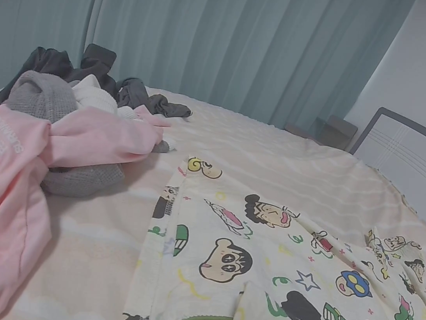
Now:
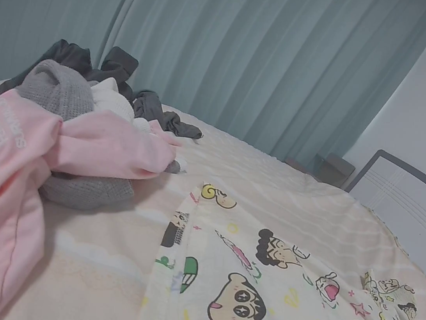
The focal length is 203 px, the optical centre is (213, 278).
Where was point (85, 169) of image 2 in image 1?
[77, 161]
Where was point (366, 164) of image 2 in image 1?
[368, 123]
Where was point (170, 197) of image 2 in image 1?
[160, 175]
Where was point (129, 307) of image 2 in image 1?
[126, 270]
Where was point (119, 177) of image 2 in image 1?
[109, 163]
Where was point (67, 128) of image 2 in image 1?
[55, 129]
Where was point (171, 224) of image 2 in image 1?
[161, 198]
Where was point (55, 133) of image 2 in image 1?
[46, 135]
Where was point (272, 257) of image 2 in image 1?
[260, 218]
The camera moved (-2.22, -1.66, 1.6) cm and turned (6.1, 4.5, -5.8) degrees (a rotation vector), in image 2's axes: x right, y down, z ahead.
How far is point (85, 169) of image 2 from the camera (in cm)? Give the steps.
Same point in image 1: (77, 161)
Lens distortion: too large to triangulate
Depth ≈ 12.7 cm
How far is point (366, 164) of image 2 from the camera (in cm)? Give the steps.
Same point in image 1: (368, 123)
Lens distortion: too large to triangulate
Depth ≈ 100.8 cm
